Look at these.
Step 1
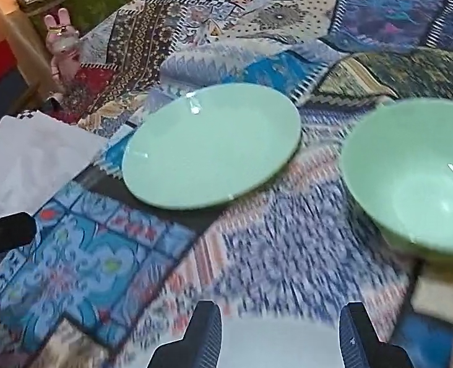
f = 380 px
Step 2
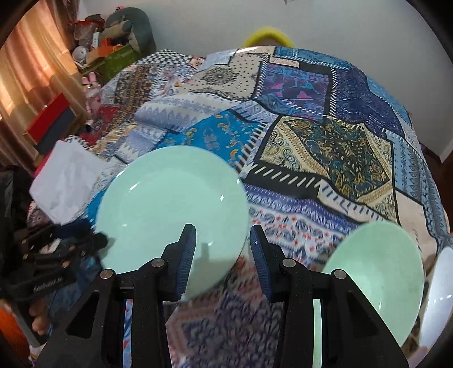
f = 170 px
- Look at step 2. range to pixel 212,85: 16 inches.
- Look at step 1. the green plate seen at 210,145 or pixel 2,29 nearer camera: The green plate seen at 210,145.
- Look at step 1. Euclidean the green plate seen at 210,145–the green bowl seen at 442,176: 9 inches.
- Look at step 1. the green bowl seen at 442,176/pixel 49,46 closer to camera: The green bowl seen at 442,176.
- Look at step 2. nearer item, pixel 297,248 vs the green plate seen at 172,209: Pixel 297,248.
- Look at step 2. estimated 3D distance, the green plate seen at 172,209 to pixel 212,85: 14 inches.
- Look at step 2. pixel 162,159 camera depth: 9 inches.
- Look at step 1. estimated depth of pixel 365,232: 10 inches.
